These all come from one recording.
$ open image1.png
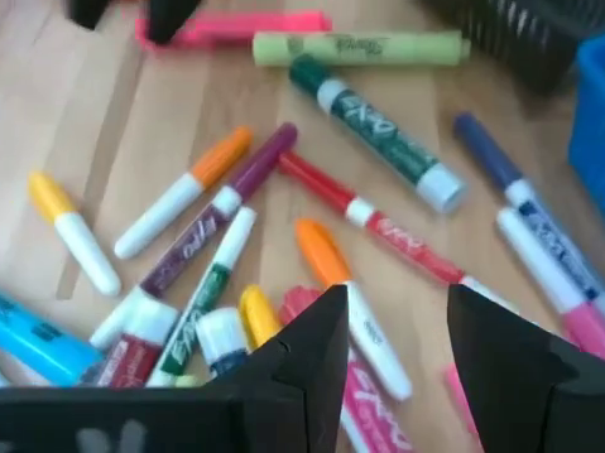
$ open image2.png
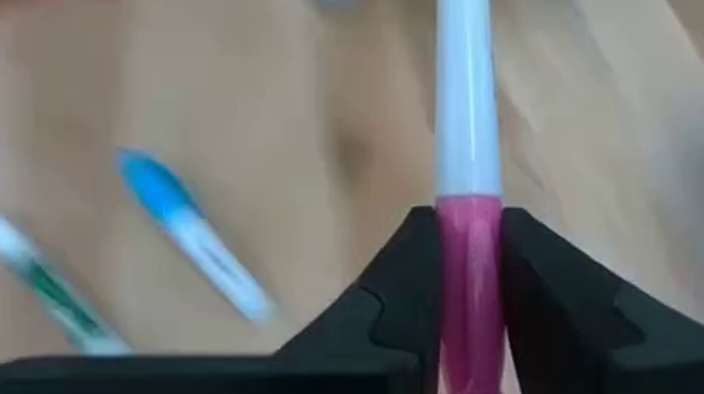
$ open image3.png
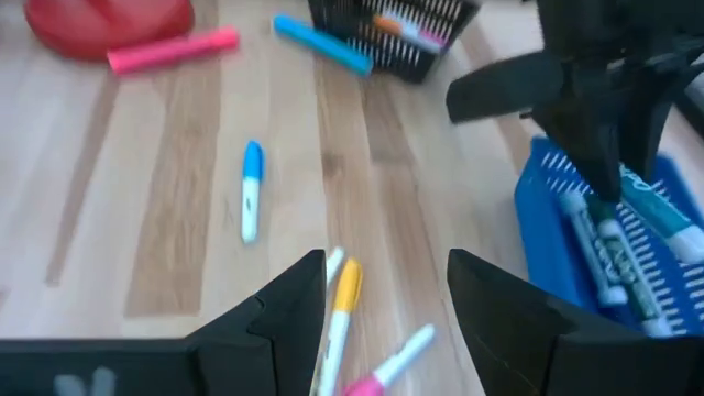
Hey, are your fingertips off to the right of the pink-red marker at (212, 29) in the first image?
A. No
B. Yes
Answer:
B
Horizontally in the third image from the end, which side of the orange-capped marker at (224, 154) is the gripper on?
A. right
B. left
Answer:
A
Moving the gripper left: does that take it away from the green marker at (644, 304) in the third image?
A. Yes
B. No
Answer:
A
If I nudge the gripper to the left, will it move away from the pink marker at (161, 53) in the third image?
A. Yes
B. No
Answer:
B
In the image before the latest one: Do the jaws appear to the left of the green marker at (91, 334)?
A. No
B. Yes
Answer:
A
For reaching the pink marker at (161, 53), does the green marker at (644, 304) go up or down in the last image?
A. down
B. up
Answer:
B
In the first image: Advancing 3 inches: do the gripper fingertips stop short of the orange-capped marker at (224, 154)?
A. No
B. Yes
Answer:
B
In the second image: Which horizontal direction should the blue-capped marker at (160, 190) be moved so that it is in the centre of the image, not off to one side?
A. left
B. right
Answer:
B
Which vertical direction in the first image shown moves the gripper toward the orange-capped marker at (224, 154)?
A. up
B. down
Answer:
A
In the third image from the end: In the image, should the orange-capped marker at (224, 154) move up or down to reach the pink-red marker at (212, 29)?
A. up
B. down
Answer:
A
